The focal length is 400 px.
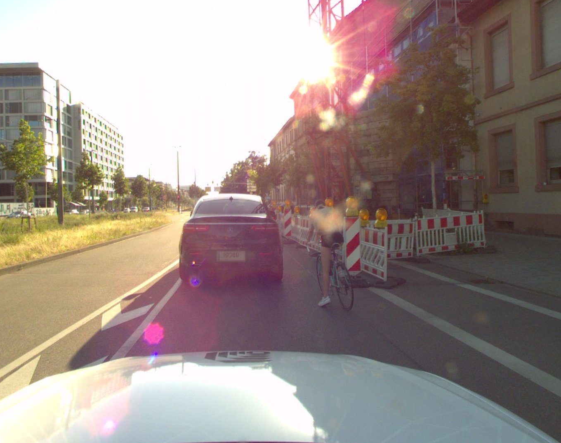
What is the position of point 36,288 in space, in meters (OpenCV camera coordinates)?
(-4.47, 1.21, 6.84)

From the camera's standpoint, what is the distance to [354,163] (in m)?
17.5

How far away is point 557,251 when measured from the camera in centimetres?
1078

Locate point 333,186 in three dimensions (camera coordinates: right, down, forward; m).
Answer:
(1.98, -1.42, 16.39)

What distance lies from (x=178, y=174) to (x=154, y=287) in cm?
6770

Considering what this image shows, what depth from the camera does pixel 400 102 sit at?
39.0 feet

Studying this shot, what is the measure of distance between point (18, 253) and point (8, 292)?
4.54m

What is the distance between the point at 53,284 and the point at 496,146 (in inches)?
607

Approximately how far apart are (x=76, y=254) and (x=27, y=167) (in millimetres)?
11256

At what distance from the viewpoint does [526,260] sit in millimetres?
9885

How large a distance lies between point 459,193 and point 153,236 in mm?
13689

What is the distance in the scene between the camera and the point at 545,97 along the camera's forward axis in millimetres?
13249

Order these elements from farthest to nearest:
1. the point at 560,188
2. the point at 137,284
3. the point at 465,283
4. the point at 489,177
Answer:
the point at 489,177, the point at 560,188, the point at 465,283, the point at 137,284

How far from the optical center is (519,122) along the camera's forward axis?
1441 centimetres

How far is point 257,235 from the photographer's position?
711 centimetres

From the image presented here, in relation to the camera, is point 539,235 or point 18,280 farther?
point 539,235

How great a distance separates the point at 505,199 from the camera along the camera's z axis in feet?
50.3

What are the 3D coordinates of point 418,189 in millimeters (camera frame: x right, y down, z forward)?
(5707, -1419, 17946)

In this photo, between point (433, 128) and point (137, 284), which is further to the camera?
point (433, 128)

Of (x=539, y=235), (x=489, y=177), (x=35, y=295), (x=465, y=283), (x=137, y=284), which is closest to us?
(x=35, y=295)

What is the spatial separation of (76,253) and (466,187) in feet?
49.7

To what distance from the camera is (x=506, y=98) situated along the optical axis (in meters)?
14.9

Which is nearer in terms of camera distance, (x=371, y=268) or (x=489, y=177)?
(x=371, y=268)
